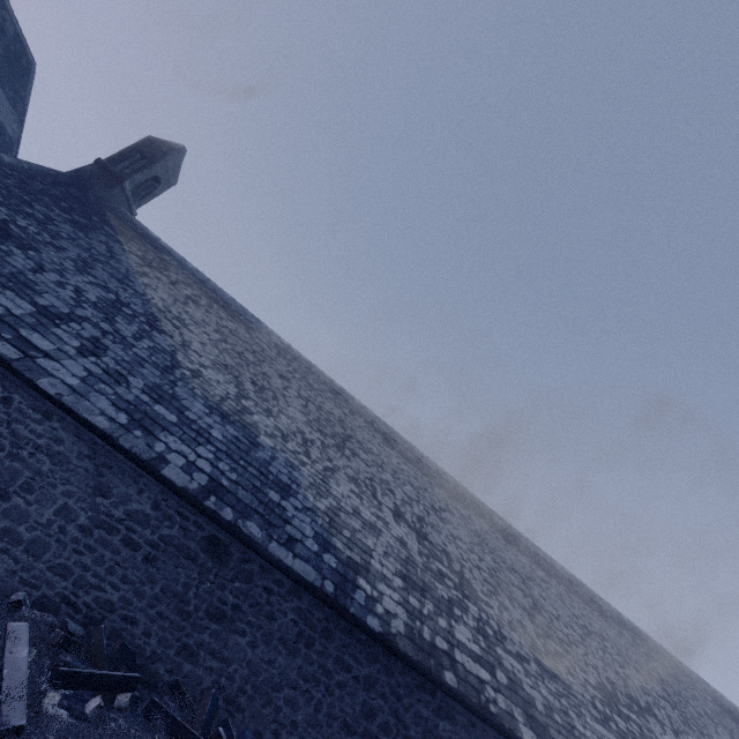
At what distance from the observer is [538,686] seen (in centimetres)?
929

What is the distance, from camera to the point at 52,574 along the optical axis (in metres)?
5.99

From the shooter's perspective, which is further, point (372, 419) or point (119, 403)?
point (372, 419)

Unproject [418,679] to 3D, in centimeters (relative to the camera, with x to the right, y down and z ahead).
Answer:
(99, 625, 745)

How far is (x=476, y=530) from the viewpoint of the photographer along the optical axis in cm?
1427

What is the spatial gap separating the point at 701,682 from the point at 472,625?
685 inches

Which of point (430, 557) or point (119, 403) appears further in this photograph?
point (430, 557)

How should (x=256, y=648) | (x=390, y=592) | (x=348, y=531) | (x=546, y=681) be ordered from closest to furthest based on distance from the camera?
1. (x=256, y=648)
2. (x=390, y=592)
3. (x=348, y=531)
4. (x=546, y=681)

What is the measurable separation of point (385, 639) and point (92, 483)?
6.19 m

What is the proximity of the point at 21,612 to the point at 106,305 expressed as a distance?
6743 mm

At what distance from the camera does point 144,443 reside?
276 inches

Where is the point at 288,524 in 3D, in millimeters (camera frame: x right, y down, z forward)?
(-1729, 3298, 7848)

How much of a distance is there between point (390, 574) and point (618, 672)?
10.6 meters

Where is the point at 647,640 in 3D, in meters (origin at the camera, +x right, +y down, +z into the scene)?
(12.81, 12.49, 17.05)

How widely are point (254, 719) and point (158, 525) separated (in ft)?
12.1

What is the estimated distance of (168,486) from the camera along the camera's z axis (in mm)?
6773

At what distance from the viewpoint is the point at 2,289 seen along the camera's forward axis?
760cm

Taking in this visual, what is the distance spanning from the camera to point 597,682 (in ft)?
37.2

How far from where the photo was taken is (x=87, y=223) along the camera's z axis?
468 inches

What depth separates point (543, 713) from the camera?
8617mm

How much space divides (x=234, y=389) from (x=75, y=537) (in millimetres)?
4811

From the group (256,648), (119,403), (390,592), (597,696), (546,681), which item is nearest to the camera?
(256,648)
